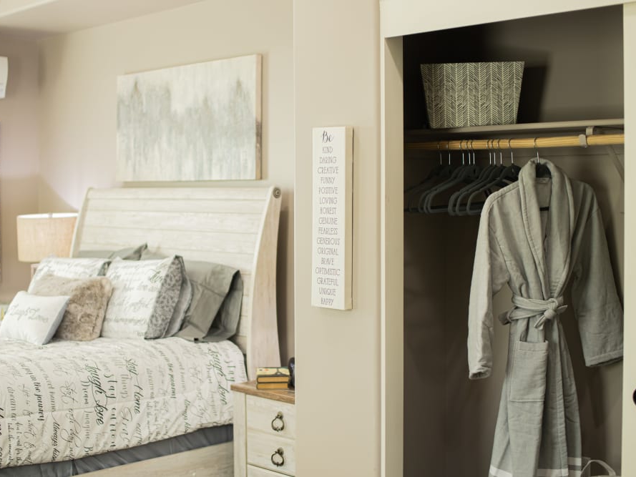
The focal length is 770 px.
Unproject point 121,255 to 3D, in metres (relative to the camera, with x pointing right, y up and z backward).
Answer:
(-1.07, -0.09, -4.17)

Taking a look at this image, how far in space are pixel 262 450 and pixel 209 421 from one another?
0.35 m

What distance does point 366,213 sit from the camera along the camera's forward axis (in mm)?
2347

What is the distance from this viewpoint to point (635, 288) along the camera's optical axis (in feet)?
6.28

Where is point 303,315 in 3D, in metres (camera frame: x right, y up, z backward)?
(-0.05, -0.25, -2.51)

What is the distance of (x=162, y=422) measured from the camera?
329 cm

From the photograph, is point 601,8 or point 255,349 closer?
point 601,8

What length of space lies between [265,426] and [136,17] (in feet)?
8.74

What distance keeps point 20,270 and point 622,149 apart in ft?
13.9

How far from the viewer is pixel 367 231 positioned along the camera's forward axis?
2.35 metres

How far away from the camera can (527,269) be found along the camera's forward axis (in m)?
2.42

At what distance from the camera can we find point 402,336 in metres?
2.39

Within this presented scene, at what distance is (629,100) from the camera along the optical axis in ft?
6.22

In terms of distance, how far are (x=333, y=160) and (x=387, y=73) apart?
31 cm

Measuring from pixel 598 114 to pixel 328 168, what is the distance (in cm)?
102

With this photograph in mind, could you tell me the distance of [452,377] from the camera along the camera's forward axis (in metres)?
3.16

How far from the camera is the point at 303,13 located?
245 cm

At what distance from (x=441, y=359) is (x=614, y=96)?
1.20 metres

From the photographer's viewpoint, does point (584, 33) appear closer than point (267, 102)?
Yes

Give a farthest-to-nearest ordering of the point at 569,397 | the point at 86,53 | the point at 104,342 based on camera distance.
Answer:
the point at 86,53, the point at 104,342, the point at 569,397

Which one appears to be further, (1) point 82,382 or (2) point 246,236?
(2) point 246,236

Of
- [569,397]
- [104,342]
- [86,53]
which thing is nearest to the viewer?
[569,397]

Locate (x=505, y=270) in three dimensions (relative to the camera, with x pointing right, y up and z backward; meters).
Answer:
(0.59, -0.10, -2.44)
